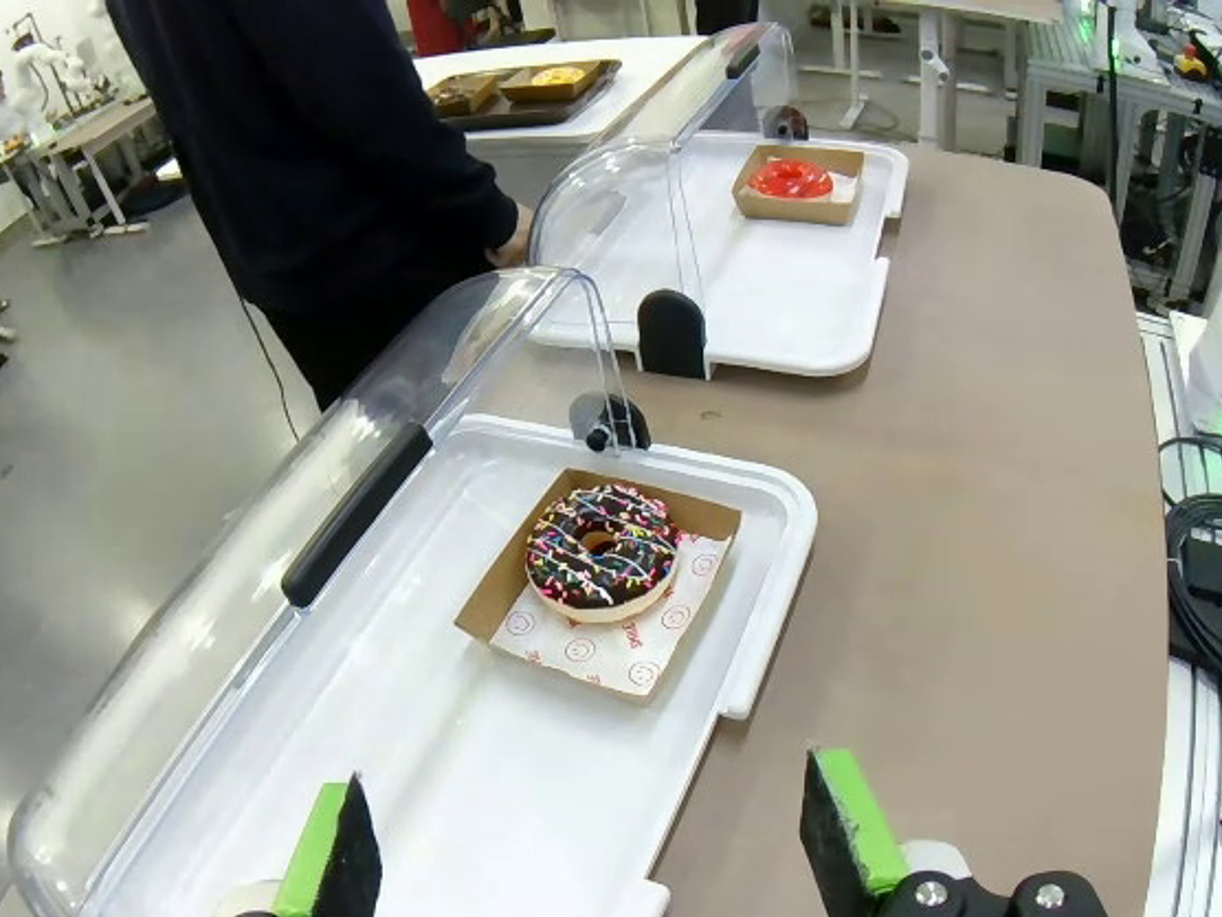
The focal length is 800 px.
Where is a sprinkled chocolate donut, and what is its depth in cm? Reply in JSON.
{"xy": [601, 559], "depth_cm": 47.0}
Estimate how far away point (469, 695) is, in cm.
46.5
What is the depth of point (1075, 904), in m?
0.080
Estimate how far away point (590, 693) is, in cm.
45.1
